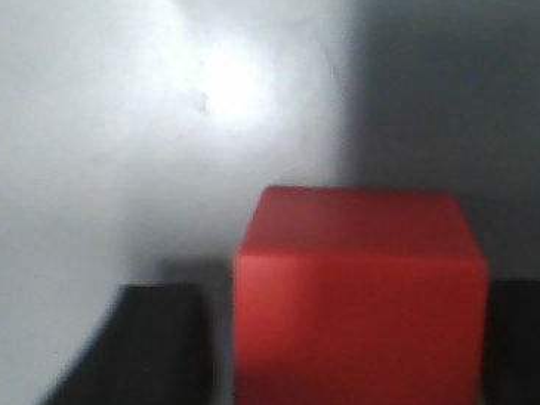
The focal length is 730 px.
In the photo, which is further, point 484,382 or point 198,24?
point 198,24

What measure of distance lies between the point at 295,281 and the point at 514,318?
0.104ft

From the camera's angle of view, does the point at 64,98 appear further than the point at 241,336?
Yes

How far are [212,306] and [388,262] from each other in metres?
0.05

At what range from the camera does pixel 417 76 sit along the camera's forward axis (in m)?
0.14

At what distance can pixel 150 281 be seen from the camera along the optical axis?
155 mm

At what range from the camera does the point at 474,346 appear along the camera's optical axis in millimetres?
109

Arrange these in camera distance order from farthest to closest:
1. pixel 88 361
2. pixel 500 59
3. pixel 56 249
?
pixel 56 249
pixel 500 59
pixel 88 361

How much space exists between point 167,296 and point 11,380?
6.9 centimetres

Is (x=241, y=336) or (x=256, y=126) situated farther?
(x=256, y=126)

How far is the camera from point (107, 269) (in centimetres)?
15.6

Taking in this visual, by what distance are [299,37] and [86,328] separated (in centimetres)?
7.6

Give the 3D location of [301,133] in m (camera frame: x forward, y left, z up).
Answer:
(0.142, -0.006, 0.013)

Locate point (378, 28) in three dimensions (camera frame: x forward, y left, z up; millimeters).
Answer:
(134, -20, 32)

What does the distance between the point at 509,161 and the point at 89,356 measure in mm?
83

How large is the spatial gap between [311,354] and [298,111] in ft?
0.16

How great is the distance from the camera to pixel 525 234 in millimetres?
141

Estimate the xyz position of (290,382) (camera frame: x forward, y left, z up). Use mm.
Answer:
(114, -3, -27)

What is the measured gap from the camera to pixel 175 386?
0.10m

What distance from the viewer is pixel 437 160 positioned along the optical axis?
0.457 feet

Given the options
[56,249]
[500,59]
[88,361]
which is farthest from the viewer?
[56,249]

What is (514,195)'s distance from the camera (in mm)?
139

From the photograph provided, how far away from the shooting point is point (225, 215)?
0.15 meters
